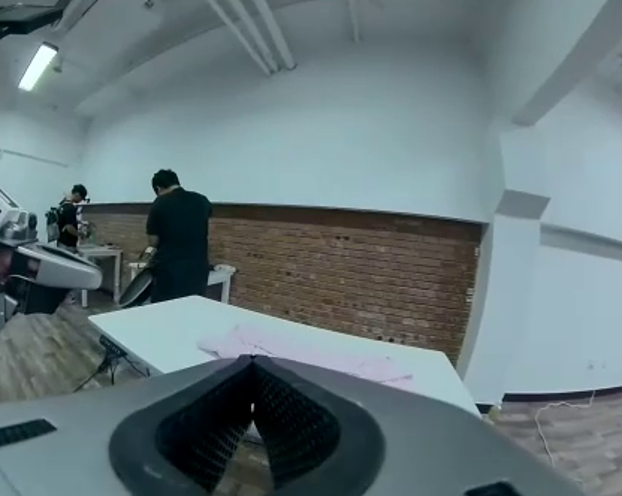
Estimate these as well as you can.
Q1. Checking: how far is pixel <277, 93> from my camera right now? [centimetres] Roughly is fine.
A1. 186cm

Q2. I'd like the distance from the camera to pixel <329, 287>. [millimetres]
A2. 1900mm

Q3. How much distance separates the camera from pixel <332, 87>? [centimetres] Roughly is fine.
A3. 177cm

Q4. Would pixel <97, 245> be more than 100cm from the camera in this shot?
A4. yep

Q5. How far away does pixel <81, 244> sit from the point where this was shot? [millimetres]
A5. 2047mm

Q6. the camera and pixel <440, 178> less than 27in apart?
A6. nope

